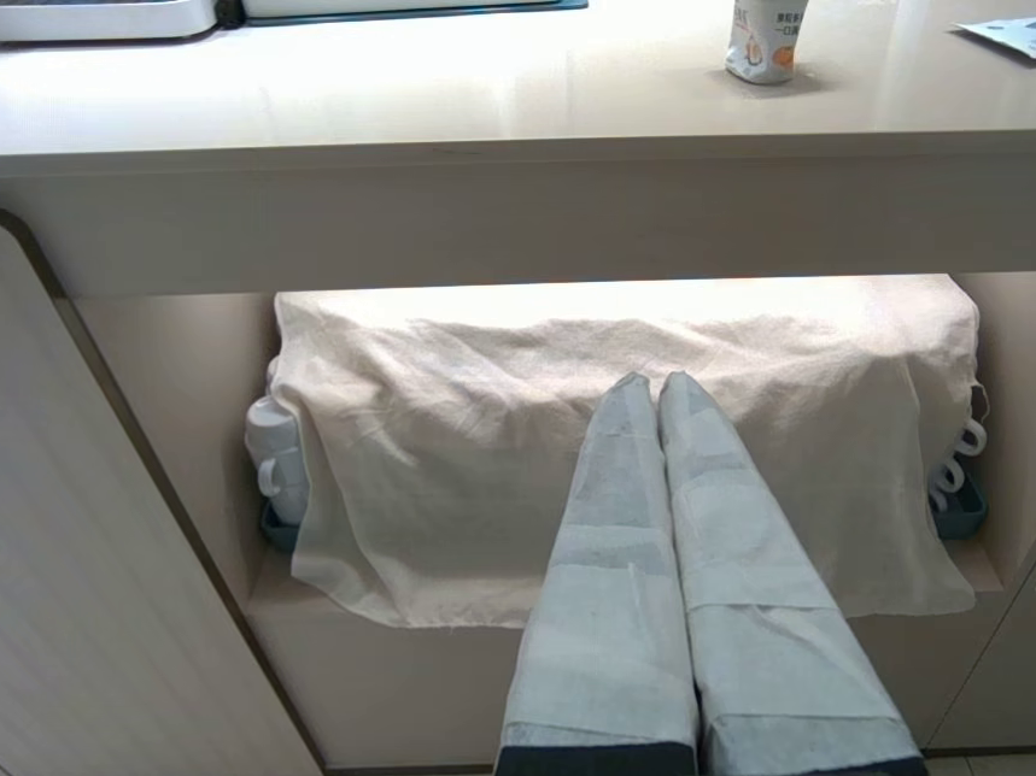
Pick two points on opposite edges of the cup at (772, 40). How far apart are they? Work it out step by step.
Physical size ≈ 4.6 cm
Opposite edges: (730, 33), (795, 44)
Size in the image = √((795 − 730)² + (44 − 33)²) = 66 px
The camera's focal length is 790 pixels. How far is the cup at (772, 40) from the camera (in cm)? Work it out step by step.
Depth = focal length × physical size / size in the image = 790 × 4.6 / 66 = 55.1 cm
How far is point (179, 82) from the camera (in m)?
0.579
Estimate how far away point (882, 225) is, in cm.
53.6
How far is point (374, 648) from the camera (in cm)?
88.6
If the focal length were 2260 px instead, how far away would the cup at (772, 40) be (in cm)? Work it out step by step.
Depth = focal length × physical size / size in the image = 2260 × 4.6 / 66 = 157.5 cm
